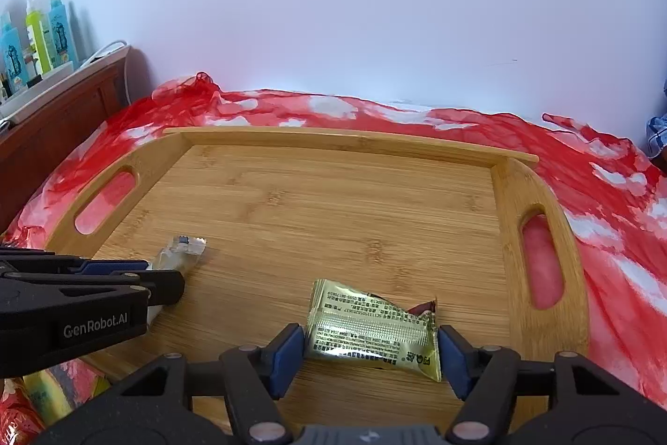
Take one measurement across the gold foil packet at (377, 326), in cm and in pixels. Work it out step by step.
Physical span: about 3.0 cm
Edge pixels: (370, 366), (383, 298)
Apparent span = sqrt((383 - 370)^2 + (366 - 298)^2) = 69 px
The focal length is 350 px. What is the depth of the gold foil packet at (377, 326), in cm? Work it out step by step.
Depth = focal length * physical span / apparent span = 350 * 3.0 / 69 = 15.2 cm
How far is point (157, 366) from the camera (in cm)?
7.5
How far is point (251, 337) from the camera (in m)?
0.172
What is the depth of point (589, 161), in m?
0.355
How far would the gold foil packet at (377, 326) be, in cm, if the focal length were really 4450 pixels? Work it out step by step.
Depth = focal length * physical span / apparent span = 4450 * 3.0 / 69 = 193.5 cm
